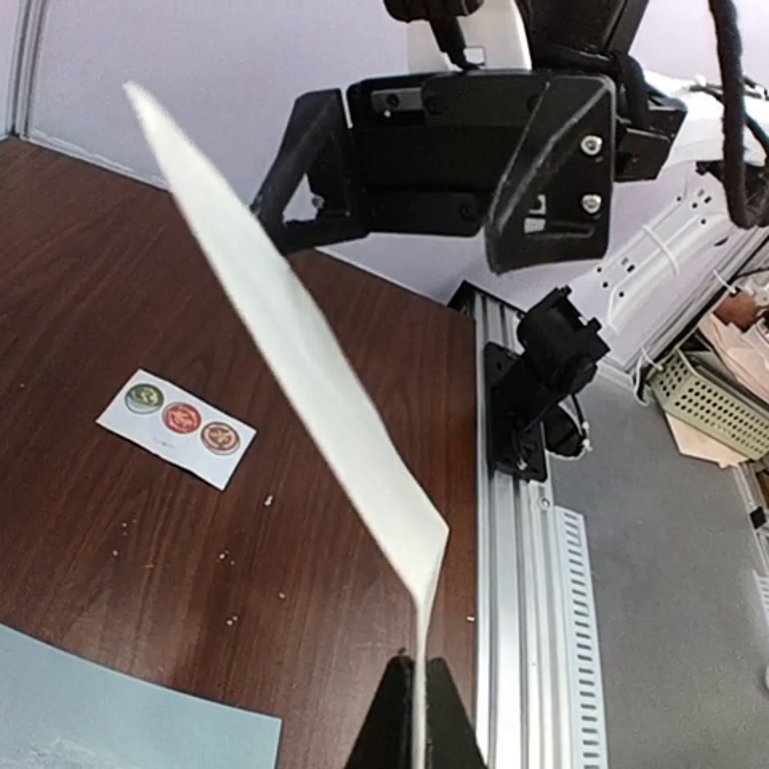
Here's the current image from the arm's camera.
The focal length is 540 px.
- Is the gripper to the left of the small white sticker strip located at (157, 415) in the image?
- no
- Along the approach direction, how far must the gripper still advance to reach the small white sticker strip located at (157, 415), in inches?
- Estimated 11in.
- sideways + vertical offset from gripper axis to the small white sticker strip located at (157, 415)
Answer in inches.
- Move the gripper 8in left and 3in down.
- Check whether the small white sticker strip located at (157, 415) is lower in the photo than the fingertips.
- No.
